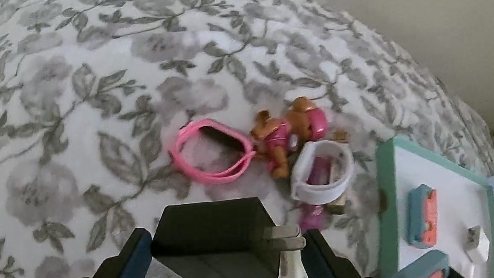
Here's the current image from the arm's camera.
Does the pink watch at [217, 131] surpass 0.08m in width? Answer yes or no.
no
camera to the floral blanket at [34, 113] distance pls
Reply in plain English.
0.201m.
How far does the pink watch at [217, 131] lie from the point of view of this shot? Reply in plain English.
Close to 0.217m.
